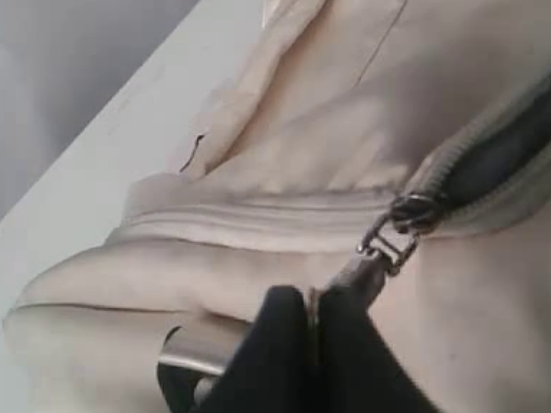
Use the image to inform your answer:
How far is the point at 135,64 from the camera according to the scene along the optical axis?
28.47 inches

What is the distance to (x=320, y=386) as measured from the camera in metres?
0.10

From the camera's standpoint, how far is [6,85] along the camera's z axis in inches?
24.87

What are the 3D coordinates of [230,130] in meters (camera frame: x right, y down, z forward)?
(-0.027, -0.046, 0.428)

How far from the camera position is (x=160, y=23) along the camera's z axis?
73.0cm

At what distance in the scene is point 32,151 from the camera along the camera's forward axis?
669 millimetres

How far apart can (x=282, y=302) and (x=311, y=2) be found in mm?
362

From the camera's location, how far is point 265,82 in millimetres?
438

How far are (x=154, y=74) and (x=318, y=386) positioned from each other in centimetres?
56.5

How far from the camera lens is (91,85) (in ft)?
2.28

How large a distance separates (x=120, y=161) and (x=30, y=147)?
0.14 metres

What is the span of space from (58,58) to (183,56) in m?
0.12

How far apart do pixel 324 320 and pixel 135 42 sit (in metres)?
0.66

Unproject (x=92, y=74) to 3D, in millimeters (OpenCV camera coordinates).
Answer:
(-178, -129, 690)

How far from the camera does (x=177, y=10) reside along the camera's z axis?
74.0 centimetres

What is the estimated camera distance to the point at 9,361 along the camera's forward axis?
48.3cm

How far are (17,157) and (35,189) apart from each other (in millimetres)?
60

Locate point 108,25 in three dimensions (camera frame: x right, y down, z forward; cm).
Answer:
(-16.3, -17.7, 68.7)
